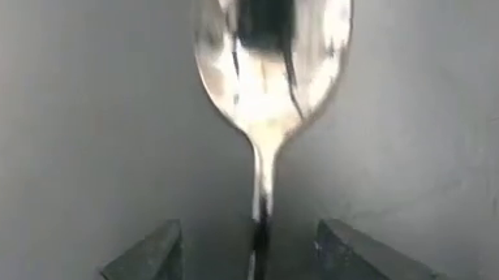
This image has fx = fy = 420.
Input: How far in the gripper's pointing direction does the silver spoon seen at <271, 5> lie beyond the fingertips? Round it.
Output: Close to 0.04 m.
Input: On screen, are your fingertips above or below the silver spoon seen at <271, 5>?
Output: The fingertips appear below the silver spoon seen at <271, 5> in the picture.
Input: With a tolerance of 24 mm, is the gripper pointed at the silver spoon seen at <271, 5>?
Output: no
